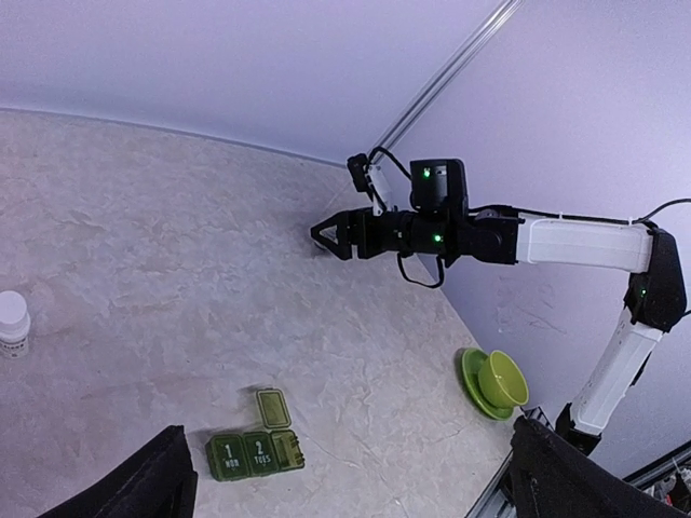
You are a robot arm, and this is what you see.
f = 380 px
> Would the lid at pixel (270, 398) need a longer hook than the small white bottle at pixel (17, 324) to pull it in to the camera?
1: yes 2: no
1
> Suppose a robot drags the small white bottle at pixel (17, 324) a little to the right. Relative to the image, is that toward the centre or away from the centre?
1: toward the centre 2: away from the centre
1
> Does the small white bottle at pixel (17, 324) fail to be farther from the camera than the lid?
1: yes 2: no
1
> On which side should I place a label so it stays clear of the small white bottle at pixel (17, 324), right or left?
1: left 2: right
2
